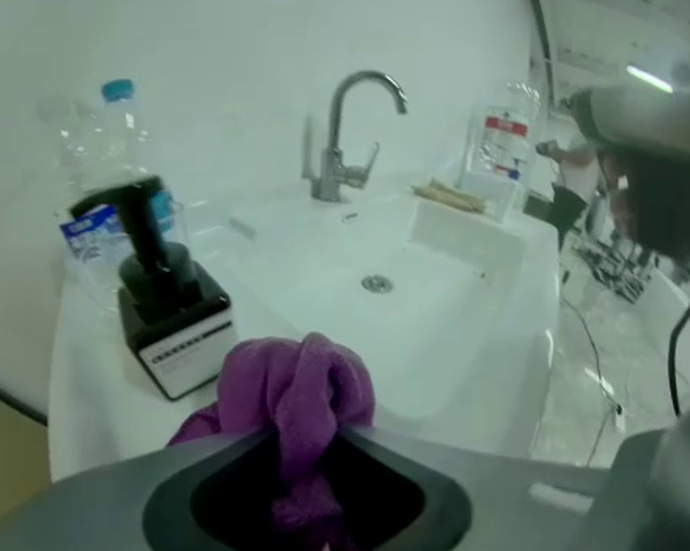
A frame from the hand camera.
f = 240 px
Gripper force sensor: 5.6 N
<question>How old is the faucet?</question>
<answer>I can't tell the faucet's age from a photo.</answer>
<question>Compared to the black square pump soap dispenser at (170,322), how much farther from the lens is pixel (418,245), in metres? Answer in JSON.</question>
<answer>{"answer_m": 0.607}</answer>
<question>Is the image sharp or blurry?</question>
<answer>Blurry</answer>
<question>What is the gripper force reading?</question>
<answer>5.6 N</answer>
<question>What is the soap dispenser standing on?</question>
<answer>A white sink counter</answer>
